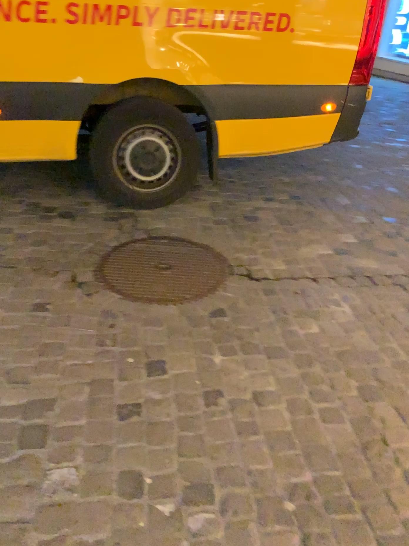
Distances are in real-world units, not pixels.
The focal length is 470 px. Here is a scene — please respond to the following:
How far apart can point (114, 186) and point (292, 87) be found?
1.34m

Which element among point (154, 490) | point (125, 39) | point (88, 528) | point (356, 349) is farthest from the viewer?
point (125, 39)

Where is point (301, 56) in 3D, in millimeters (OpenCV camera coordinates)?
(599, -1332, 2867)

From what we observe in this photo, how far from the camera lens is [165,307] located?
2215mm

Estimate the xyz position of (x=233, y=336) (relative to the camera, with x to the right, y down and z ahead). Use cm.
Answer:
(13, 28, 204)

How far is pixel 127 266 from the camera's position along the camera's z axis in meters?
2.54

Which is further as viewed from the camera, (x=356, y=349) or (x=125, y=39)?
(x=125, y=39)

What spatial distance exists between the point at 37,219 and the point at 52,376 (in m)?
1.44

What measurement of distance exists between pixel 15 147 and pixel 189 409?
1938 mm

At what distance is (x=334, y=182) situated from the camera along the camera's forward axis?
379 centimetres

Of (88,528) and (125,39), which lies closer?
(88,528)

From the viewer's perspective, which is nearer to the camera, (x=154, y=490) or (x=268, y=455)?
(x=154, y=490)

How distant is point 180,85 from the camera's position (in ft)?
9.03

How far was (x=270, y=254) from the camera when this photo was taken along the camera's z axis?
107 inches

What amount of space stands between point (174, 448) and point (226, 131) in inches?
86.6

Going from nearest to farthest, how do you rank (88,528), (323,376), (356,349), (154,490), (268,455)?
(88,528), (154,490), (268,455), (323,376), (356,349)

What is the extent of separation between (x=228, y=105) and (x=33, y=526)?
2.57m

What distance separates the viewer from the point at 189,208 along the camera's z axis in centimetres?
321

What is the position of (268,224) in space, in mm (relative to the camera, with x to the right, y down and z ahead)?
(422, -321, 3072)

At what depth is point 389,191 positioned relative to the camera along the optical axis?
12.3ft

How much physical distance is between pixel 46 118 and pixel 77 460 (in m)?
1.97

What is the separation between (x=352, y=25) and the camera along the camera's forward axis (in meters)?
2.86

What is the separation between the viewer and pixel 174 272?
8.23 feet
